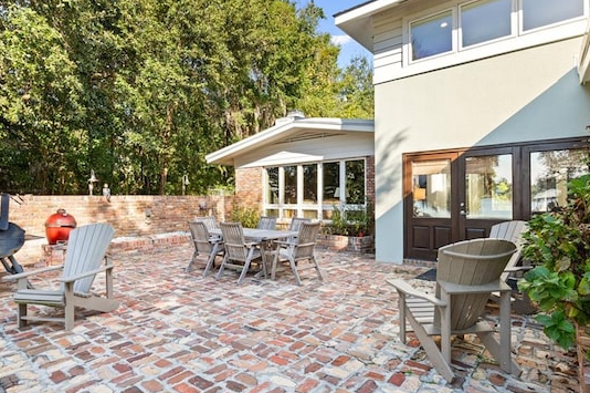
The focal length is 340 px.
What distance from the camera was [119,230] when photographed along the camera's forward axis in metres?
9.83

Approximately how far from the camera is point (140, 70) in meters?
11.9

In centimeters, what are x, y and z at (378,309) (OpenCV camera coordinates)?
(104, 140, 426)

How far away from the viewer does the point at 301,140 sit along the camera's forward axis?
1015 cm

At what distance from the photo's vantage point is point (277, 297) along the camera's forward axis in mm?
4836

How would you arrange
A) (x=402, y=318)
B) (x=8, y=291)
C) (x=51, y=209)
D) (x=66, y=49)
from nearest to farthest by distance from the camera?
(x=402, y=318)
(x=8, y=291)
(x=51, y=209)
(x=66, y=49)

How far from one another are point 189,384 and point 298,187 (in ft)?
26.6

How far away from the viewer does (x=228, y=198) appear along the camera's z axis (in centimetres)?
1223

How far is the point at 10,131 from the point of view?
10.6 m

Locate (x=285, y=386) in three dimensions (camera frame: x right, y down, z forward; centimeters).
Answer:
(-7, 142, 255)

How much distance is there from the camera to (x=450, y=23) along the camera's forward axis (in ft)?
21.0

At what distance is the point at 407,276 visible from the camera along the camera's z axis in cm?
605

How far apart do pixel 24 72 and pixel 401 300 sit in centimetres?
1022

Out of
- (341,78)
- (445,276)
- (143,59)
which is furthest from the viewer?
(341,78)

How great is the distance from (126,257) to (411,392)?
7509 mm

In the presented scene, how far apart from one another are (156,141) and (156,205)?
314 centimetres

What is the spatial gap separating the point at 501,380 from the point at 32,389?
11.6 feet

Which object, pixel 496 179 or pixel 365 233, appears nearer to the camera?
pixel 496 179

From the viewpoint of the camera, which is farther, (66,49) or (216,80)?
(216,80)

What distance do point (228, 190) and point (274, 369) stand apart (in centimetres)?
1254

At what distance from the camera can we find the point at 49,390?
2.52 metres

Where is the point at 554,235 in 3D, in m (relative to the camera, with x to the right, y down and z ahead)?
(1.77, 0.26, 2.34)

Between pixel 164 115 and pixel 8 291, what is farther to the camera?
pixel 164 115
